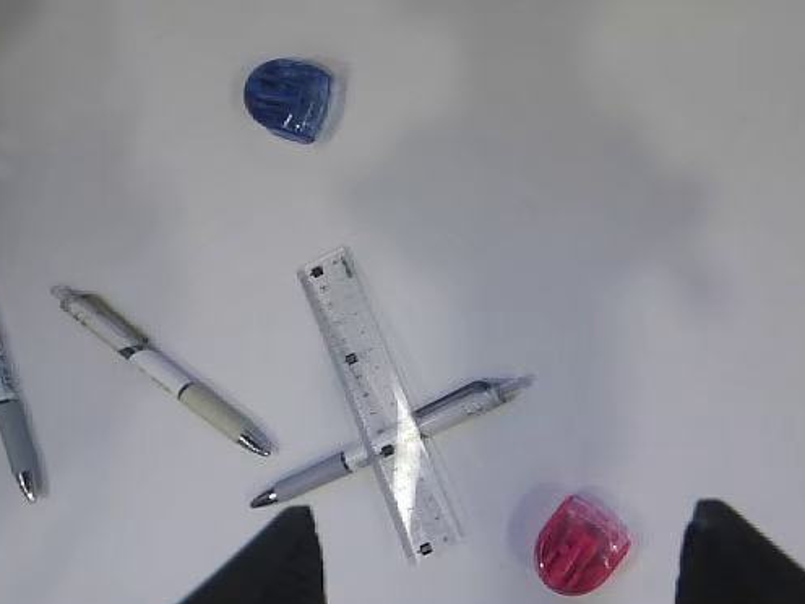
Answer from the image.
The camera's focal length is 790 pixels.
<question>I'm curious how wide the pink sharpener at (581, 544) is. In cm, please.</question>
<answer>3.7 centimetres</answer>
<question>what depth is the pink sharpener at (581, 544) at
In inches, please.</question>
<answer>14.3 inches</answer>
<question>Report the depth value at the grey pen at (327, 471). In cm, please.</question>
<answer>39.1 centimetres</answer>
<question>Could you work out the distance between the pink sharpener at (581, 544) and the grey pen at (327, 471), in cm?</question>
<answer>12.9 centimetres</answer>
